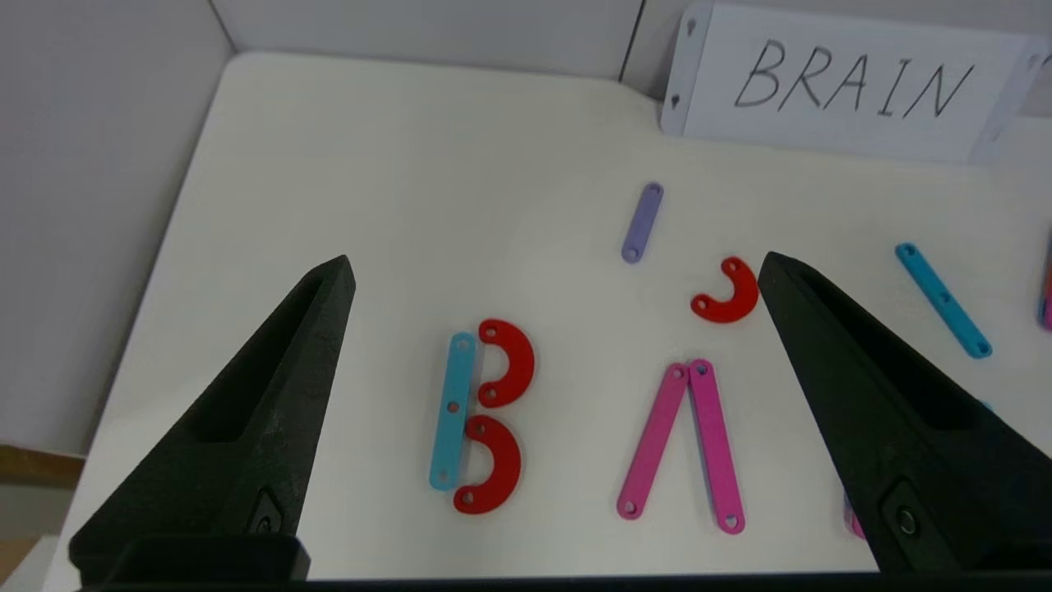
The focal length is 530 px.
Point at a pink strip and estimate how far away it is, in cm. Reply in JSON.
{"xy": [703, 375], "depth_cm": 42.8}
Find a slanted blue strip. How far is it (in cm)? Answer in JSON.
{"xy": [462, 344], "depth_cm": 42.3}
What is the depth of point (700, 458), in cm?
40.6
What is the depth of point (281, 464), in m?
0.08
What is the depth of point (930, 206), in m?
0.52
